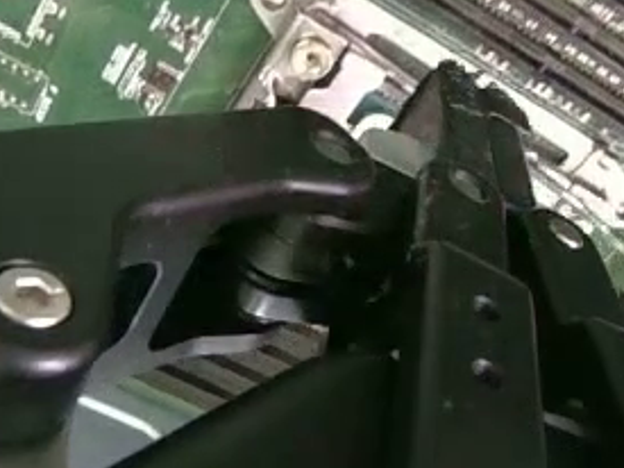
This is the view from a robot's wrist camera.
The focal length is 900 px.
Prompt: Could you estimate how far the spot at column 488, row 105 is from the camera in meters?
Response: 0.15

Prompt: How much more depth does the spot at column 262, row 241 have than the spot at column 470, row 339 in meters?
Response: 0.02

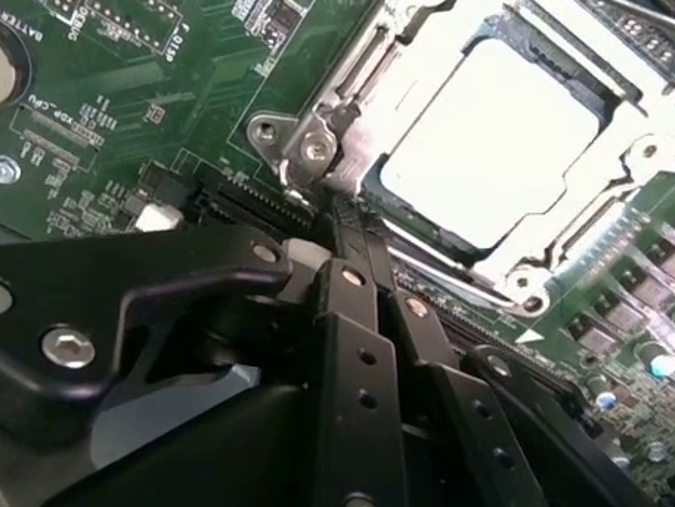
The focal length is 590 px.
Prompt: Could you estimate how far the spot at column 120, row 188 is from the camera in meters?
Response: 0.15

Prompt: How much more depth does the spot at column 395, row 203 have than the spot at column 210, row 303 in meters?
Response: 0.05

